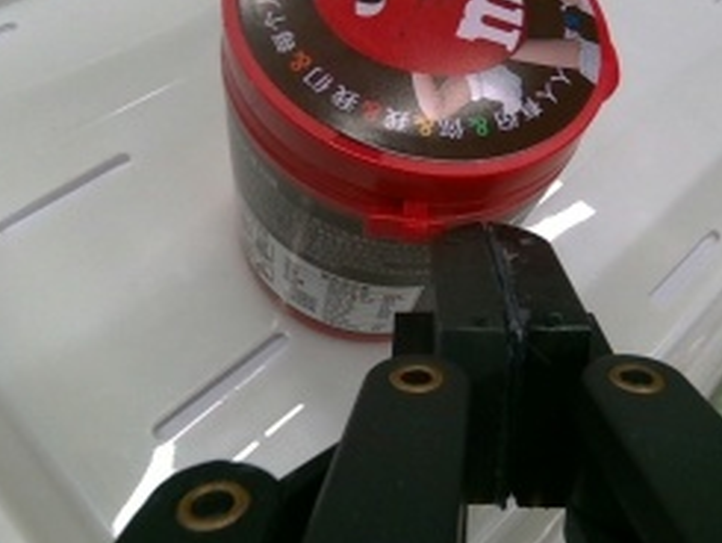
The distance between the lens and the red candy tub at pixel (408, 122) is 0.104 m.
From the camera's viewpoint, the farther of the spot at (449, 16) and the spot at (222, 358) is the spot at (222, 358).
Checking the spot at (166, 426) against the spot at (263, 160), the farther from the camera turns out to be the spot at (166, 426).
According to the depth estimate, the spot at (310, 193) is 0.109 m from the camera.
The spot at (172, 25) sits 0.196 m from the camera.
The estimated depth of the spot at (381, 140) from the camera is 0.103 m.
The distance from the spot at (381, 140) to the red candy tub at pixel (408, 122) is 0.006 m.
